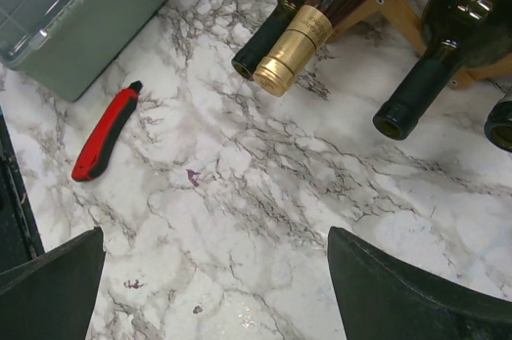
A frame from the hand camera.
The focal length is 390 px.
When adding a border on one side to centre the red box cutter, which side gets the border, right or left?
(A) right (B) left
(B) left
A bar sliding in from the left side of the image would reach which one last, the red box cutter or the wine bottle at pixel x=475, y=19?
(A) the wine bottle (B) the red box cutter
(A) the wine bottle
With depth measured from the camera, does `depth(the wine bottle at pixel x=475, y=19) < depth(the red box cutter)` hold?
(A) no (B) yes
(B) yes
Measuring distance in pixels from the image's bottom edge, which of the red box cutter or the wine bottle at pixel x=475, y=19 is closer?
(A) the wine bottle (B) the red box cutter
(B) the red box cutter
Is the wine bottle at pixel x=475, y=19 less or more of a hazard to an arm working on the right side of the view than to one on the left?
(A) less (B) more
(B) more
